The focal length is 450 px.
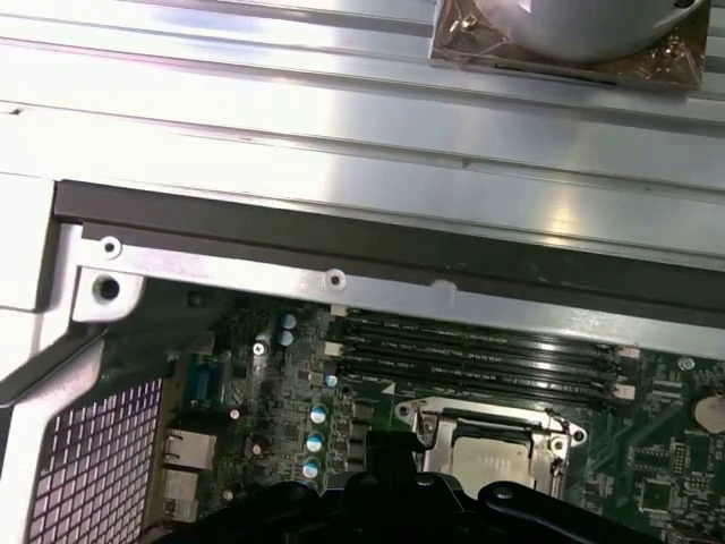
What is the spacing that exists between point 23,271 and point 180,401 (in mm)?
152

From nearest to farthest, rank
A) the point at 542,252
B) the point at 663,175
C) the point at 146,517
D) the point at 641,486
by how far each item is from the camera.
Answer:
the point at 542,252
the point at 146,517
the point at 641,486
the point at 663,175

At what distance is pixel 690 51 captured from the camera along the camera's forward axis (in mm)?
266

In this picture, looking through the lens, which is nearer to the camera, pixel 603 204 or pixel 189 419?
pixel 189 419

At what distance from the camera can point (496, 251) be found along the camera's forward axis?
0.095 metres

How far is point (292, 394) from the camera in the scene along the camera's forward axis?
0.247 meters

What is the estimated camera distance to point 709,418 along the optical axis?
235 millimetres

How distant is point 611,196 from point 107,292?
27.7cm

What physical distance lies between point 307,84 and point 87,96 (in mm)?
134

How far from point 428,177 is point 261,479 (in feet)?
0.658

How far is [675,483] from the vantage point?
0.239 metres

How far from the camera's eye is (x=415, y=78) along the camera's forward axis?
10.88 inches

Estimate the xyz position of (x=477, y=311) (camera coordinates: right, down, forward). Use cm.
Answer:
(2.5, 0.7, 9.6)

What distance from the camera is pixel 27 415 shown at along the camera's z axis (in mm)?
111

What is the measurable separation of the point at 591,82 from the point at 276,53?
0.195 meters

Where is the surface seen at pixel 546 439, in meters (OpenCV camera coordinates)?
(0.098, 0.085, 0.236)

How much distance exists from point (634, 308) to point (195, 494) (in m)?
0.214

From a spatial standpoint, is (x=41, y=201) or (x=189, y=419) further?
(x=189, y=419)

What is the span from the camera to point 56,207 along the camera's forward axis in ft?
0.319

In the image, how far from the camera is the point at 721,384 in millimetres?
241

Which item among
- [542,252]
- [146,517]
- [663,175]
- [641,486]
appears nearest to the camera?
[542,252]

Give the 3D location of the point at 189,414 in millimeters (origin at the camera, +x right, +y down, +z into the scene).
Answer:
(-90, 72, 236)

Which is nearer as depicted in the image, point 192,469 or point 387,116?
point 192,469
